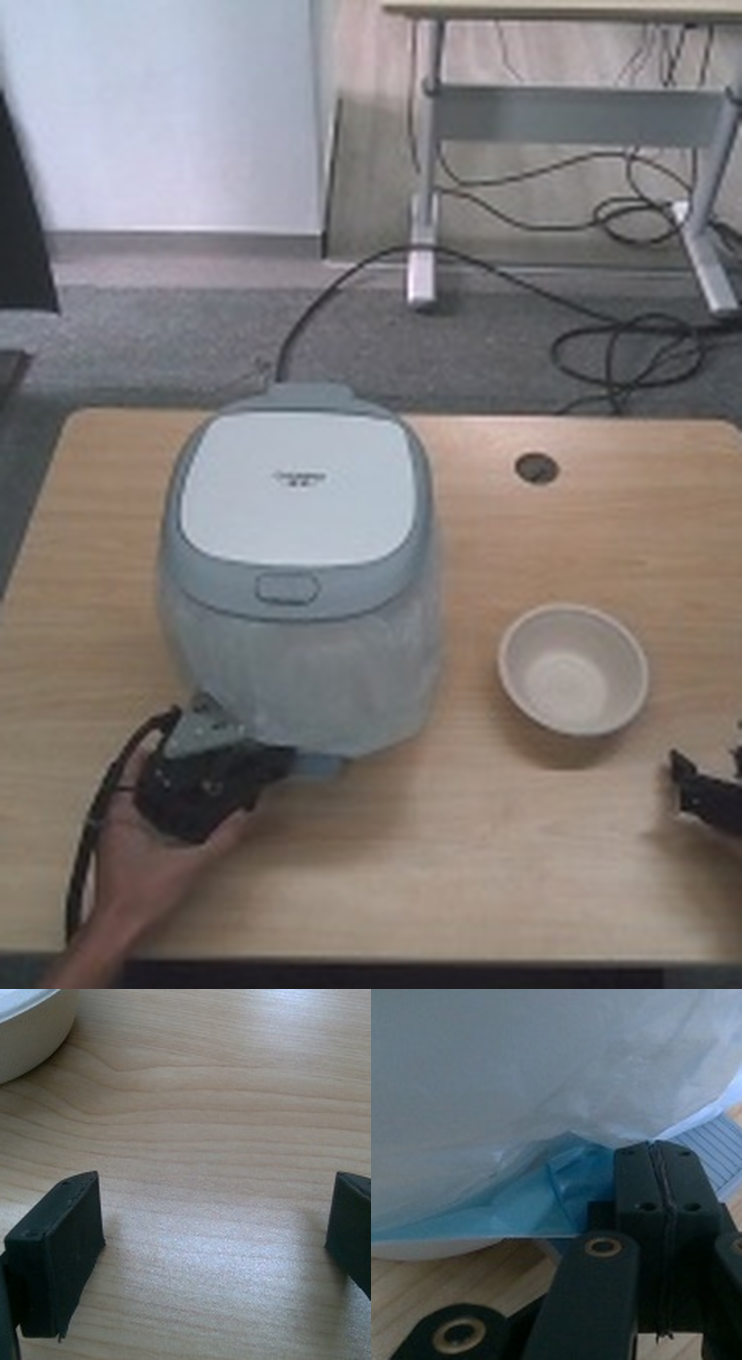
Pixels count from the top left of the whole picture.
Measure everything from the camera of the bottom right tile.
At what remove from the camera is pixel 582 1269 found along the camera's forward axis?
0.069m

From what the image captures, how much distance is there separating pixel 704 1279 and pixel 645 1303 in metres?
0.012

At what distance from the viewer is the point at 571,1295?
0.207 ft

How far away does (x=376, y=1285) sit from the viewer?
0.431 ft

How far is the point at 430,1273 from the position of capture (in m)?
0.134

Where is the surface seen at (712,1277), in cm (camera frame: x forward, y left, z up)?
(7.2, -2.6, -1.7)

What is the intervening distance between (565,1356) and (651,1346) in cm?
7.9

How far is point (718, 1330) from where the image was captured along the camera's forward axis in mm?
74

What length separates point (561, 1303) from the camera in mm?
62

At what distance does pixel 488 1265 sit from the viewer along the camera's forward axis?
0.135 m

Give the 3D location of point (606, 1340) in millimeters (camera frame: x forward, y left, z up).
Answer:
(54, -6, -21)

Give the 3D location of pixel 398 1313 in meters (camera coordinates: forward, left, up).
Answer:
(0.127, 0.042, -0.038)

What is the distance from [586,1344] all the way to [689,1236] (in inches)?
1.37

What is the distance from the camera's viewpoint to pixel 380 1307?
0.128m

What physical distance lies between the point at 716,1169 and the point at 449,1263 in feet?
0.271

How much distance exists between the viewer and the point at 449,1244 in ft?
0.417
